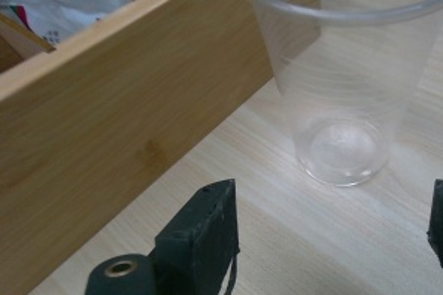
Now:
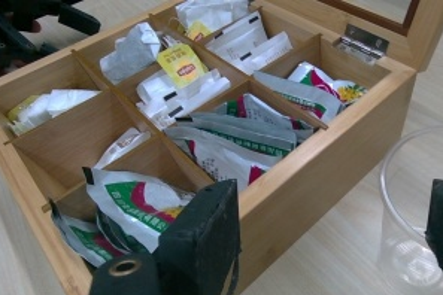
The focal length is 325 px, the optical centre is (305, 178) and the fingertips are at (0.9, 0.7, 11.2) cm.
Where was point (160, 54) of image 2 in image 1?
out of view
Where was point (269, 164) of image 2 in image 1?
[110, 10]
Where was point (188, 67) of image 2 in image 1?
out of view
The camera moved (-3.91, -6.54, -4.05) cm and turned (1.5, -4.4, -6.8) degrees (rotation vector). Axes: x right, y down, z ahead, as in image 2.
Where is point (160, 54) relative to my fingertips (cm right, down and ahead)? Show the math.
In image 1: out of view, so can't triangulate
Estimated depth ≈ 23.8 cm
Right of the camera = (x − centre x) × depth / focal length = (160 − 305) × 23.8 / 325 = -10.6 cm
Down from the camera = (y − centre y) × depth / focal length = (54 − 178) × 23.8 / 325 = -9.1 cm
Offset = (right, down, depth) − fingertips = (-10.6, -9.1, 23.8) − (0.9, 0.7, 11.2) = (-11.5, -9.8, 12.6) cm
Between the fingers? no
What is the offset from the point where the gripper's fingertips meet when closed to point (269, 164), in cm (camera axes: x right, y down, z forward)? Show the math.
In image 1: (110, 10)
Lens distortion: small
With the camera's turn undone = (110, 10) rotated by (-1.5, 4.4, 6.8) degrees = (164, 8)
Disparity in y = 8 − 164 = -156 px
Pixels from centre = 8 − 178 = -170 px
Depth = (focal length × move down − pixels from centre × move ahead) / disparity = (325 × (-6.54) − (-170) × (-4.05)) / (-156) = (-2125.5 − 688.5) / (-156) = -2814 / (-156) = 18.0 cm
Right of the camera = (x − centre x) × depth / focal length = (269 − 305) × 18.0 / 325 = -2.0 cm
Down from the camera = (y − centre y) × depth / focal length = (164 − 178) × 18.0 / 325 = -0.8 cm
Offset = (right, down, depth) − fingertips = (-2.0, -0.8, 18.0) − (0.9, 0.7, 11.2) = (-2.9, -1.5, 6.8) cm
Between the fingers? no
